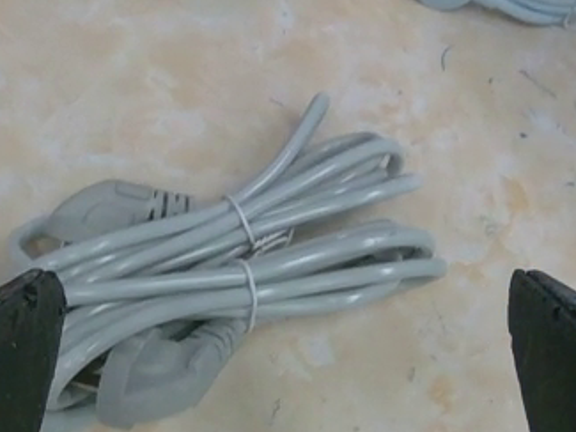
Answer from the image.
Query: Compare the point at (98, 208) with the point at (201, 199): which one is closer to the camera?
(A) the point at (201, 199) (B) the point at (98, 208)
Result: (B) the point at (98, 208)
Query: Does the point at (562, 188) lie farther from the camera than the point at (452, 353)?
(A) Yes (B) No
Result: (A) Yes
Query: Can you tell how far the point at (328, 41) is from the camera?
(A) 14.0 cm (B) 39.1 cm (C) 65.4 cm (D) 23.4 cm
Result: (B) 39.1 cm
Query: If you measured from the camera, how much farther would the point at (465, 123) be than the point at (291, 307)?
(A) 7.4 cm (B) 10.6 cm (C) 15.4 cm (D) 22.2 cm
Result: (B) 10.6 cm
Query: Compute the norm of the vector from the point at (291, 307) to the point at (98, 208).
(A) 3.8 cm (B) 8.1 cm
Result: (B) 8.1 cm
